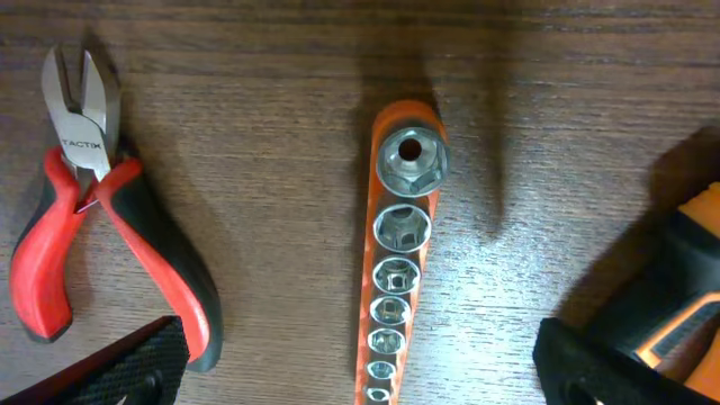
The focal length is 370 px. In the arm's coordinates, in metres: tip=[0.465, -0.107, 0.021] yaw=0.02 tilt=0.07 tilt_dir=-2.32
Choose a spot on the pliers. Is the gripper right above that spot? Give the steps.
Pliers: at (91, 176)
Where the gripper would land: (358, 300)
Error right in the image ≈ -0.074 m
Error up in the image ≈ 0.034 m
Image right, in the arm's axes = (cos(yaw), sin(yaw)) = (cos(0.02), sin(0.02)) = (1.000, 0.020)
Image up, in the arm's axes = (-sin(yaw), cos(yaw)) = (-0.020, 1.000)
Move = error right × image right + error up × image up = -0.074 × (1.000, 0.020) + 0.034 × (-0.020, 1.000) = (-0.075, 0.033) m
Target = tip + move = (0.465, -0.107) + (-0.075, 0.033) = (0.390, -0.074) m
Length of the move = √((-0.075)² + 0.033²) = 0.082 m
Lined up (within 0.02 m)? 0.082 ≥ 0.02, so no
